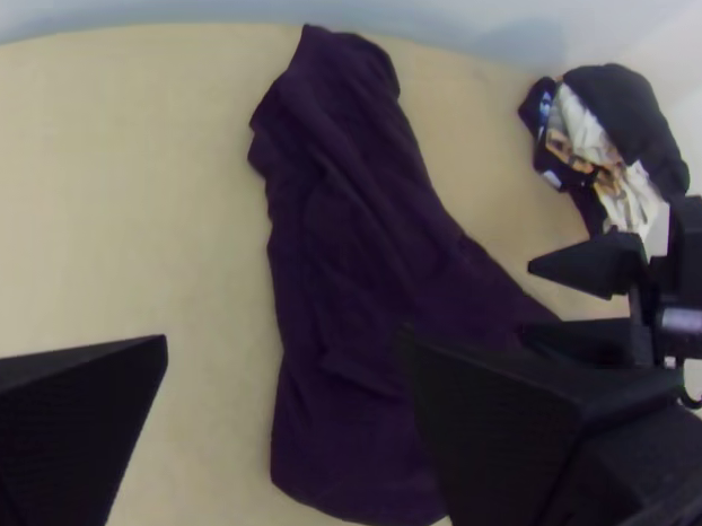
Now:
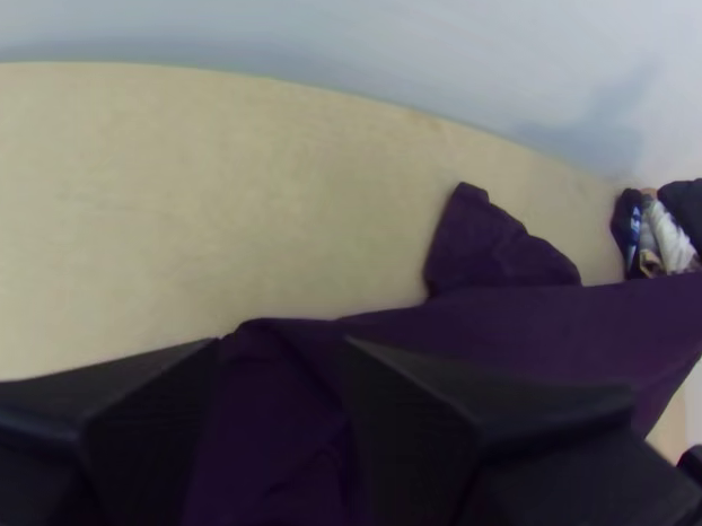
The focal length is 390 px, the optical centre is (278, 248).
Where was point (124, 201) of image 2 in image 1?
[60, 132]
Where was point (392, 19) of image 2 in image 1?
out of view
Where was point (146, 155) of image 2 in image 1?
[72, 99]
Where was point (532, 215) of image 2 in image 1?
[410, 100]
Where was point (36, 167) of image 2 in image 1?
[0, 123]
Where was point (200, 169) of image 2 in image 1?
[109, 101]
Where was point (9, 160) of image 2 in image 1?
out of view
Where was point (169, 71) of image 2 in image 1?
[86, 35]
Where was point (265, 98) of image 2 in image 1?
[158, 41]
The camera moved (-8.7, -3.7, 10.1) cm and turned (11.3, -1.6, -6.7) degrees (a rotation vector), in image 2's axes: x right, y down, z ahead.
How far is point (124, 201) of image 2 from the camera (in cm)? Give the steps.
In image 1: (60, 132)
Lens distortion: too large to triangulate
Depth ≈ 24.1 cm
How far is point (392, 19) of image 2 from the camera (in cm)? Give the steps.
In image 1: out of view, so can't triangulate
Depth ≈ 30.7 cm
